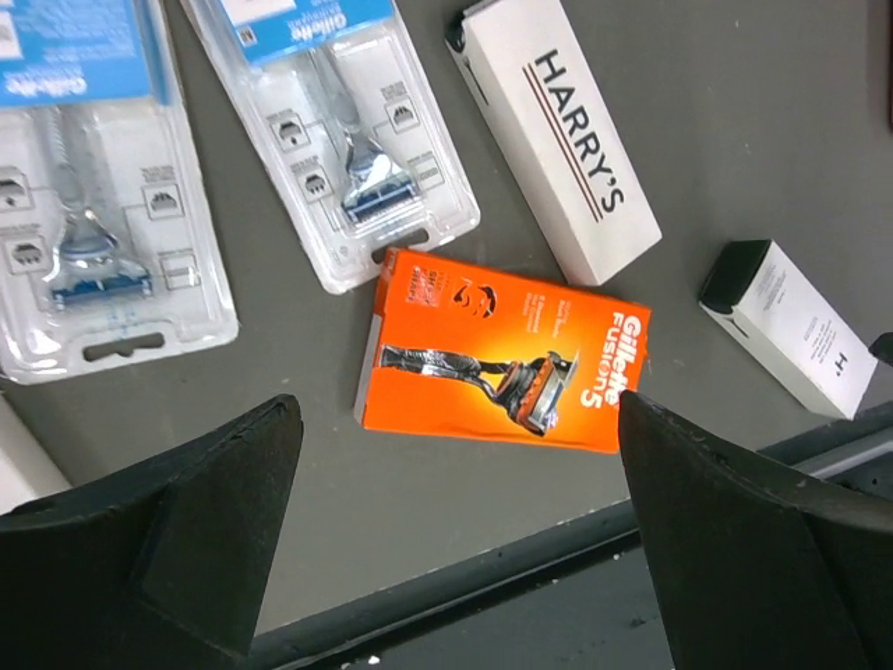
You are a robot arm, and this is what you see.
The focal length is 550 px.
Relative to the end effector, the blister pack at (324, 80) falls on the left.
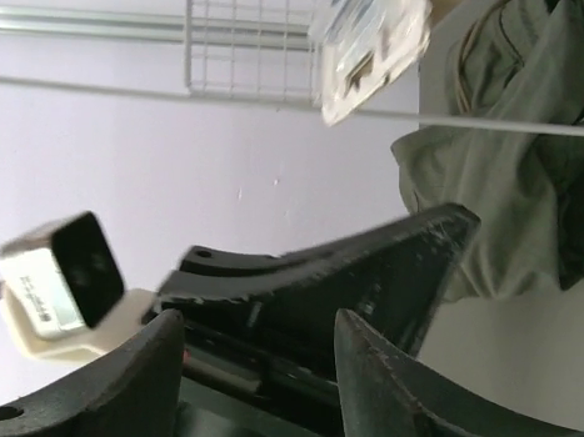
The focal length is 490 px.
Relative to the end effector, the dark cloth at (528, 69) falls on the right.
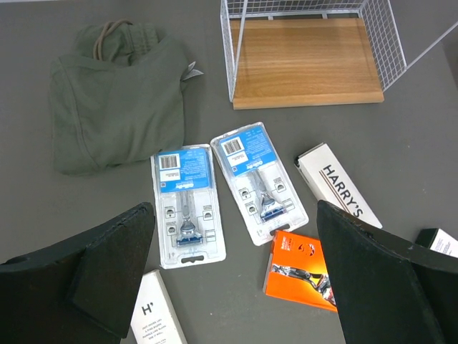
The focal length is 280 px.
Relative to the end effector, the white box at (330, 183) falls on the right.
